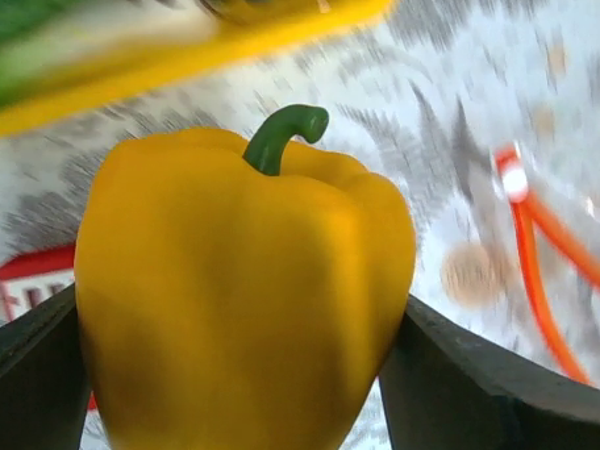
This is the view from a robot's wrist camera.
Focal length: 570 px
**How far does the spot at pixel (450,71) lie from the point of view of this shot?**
Its depth is about 33.0 centimeters.

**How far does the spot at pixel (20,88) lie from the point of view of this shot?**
Its depth is about 26.0 centimeters.

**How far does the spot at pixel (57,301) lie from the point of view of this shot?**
Its depth is about 11.8 centimeters.

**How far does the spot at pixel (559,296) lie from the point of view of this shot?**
Its depth is about 36.3 centimeters.

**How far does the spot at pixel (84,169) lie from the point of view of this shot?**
Its depth is about 32.6 centimeters.

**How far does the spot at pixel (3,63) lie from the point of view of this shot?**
Its depth is about 25.1 centimeters.

